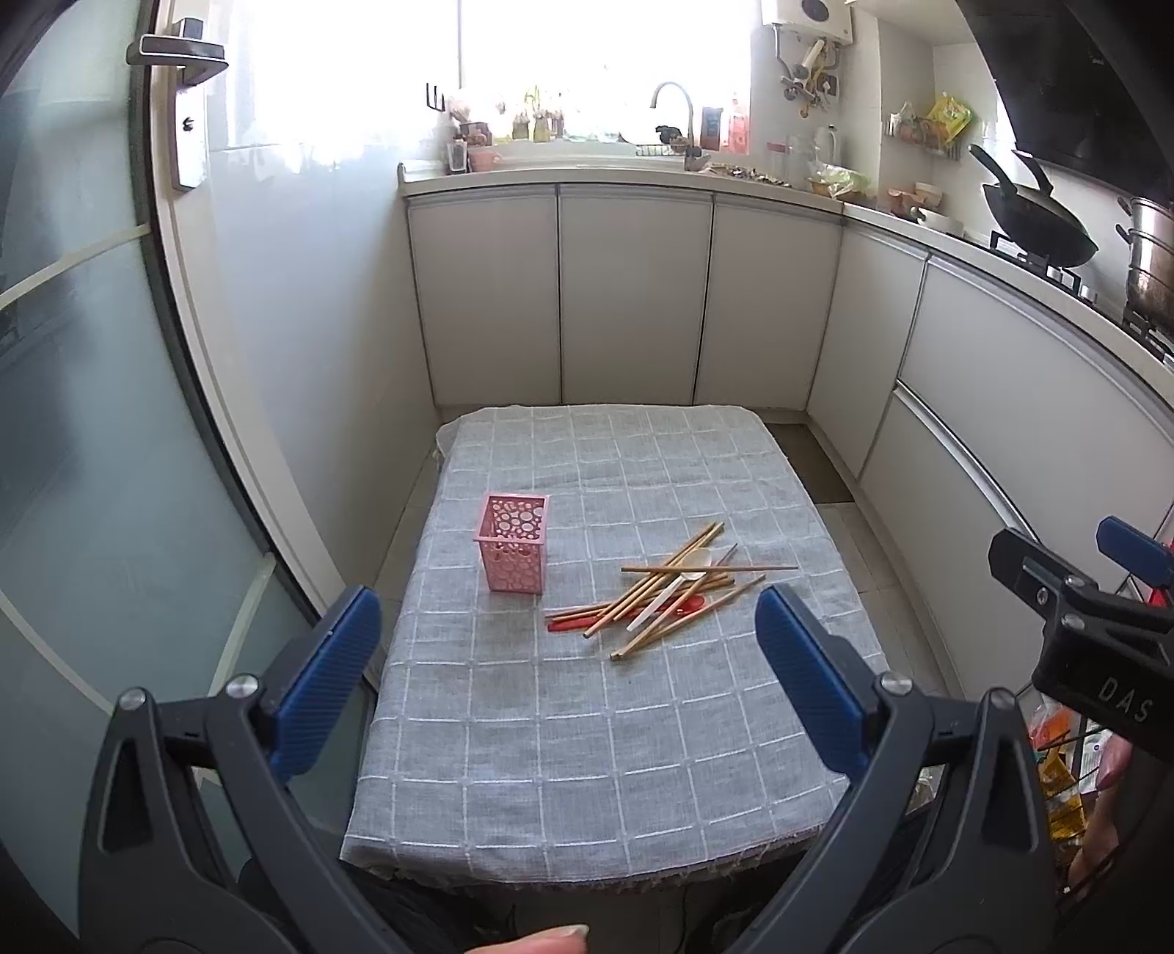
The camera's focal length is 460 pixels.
Prompt: Say how far the white spoon at (679, 580) is from the pink perforated holder at (514, 544). Use inches. Digits only.
Response: 8.0

Prompt: Judging by the image, how wide do you think the pink perforated holder is, in inches? Digits only.
Response: 2.9

Prompt: How long is the pink perforated holder at its longest point, in inches? Digits only.
Response: 4.6

Prompt: Camera-to-grey checked tablecloth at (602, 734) range, in inches? Digits only.
Response: 15.1

Prompt: Estimate the distance between the camera and the pink perforated holder. Use inches. Digits only.
Response: 18.8

